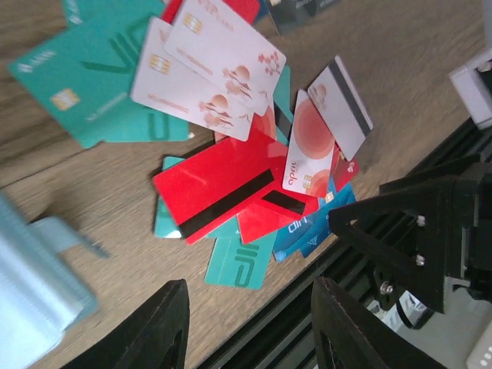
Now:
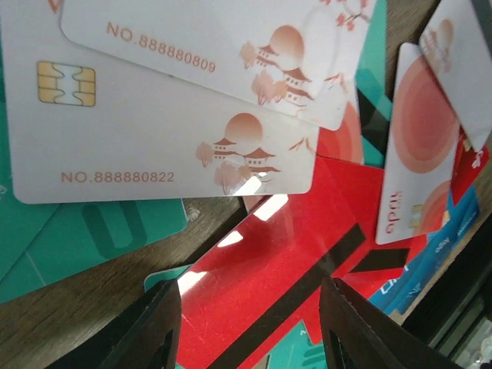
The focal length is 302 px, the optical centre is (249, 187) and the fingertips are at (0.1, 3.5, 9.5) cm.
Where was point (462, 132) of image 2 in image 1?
[337, 146]
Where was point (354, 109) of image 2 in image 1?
[271, 110]
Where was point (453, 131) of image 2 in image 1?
[330, 143]
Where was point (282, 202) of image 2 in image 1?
[233, 142]
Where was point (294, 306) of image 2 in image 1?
[233, 204]
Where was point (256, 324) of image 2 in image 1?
[211, 206]
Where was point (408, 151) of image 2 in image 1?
[302, 143]
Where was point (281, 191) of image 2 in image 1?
[233, 135]
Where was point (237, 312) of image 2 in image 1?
[203, 194]
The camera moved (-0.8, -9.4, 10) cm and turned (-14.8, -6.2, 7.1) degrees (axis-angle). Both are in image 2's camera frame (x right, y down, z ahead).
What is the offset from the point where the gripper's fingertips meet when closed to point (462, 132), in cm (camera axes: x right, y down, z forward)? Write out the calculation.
Match in image 1: (337, 146)
Lens distortion: small
Corrected for the turn = (337, 146) rotated by (14.8, 6.2, -7.1) degrees = (371, 44)
Parallax in x = 371 - 462 = -91 px
Pixels from centre = 371 - 249 = 122 px
Depth = (focal length × move right - pixels from centre × move ahead) / parallax = (302 × (-0.8) - 122 × 10) / (-91) = (-241.6 - 1220) / (-91) = -1461.6 / (-91) = 16.1 cm
Right of the camera ≈ 11.6 cm
Down from the camera ≈ -2.9 cm
Offset = (right, down, depth) - fingertips = (11.6, -2.9, 16.1) - (0.1, 3.5, 9.5) = (11.5, -6.4, 6.6) cm
Between the fingers? no
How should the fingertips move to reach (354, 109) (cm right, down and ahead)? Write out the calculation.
Match in image 1: (271, 110)
Lens distortion: small
Corrected for the turn = (271, 110) rotated by (14.8, 6.2, -7.1) degrees = (292, 13)
Parallax in y = 13 - 109 = -96 px
Pixels from centre = 13 - 187 = -174 px
Depth = (focal length × move down - pixels from centre × move ahead) / parallax = (302 × (-9.4) - (-174) × 10) / (-96) = (-2838.8 - (-1740)) / (-96) = -1098.8 / (-96) = 11.4 cm
Right of the camera = (x - centre x) × depth / focal length = (354 - 249) × 11.4 / 302 = 4.0 cm
Down from the camera = (y - centre y) × depth / focal length = (109 - 187) × 11.4 / 302 = -2.9 cm
Offset = (right, down, depth) - fingertips = (4.0, -2.9, 11.4) - (0.1, 3.5, 9.5) = (3.9, -6.4, 1.9) cm
Between the fingers? no
